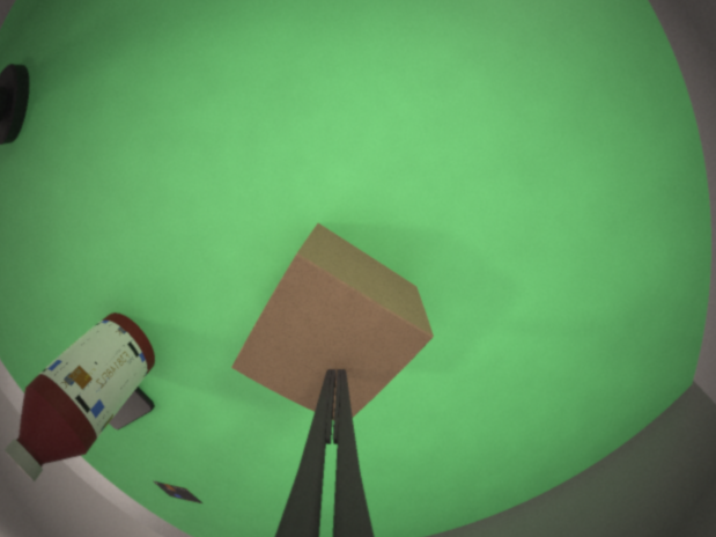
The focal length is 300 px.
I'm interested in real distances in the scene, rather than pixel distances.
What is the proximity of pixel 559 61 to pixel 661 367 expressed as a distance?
37.5 centimetres

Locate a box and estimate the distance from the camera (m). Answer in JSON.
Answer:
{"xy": [334, 324], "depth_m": 0.138}

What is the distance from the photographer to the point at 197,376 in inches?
9.19

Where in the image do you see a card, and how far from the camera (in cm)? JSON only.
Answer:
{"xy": [177, 492], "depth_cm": 35.0}

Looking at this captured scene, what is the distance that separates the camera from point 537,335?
207 mm

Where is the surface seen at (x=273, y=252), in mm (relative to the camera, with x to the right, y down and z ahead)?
(-54, -10, 188)

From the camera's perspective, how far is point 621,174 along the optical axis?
0.157 m

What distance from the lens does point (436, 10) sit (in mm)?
129

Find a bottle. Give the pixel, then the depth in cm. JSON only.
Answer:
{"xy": [80, 394], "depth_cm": 13.5}

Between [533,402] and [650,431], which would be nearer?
[533,402]

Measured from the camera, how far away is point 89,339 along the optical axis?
0.171 meters

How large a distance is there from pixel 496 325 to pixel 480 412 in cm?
9.6

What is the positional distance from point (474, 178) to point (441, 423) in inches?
8.24

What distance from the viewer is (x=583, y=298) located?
0.638ft

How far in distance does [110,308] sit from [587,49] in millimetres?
441

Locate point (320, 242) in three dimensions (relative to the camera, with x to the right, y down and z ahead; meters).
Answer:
(-0.019, -0.013, 0.154)

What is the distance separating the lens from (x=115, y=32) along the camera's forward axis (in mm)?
126

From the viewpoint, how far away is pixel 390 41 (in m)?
0.139

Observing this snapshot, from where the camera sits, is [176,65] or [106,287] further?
[106,287]

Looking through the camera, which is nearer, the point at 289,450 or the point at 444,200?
the point at 444,200
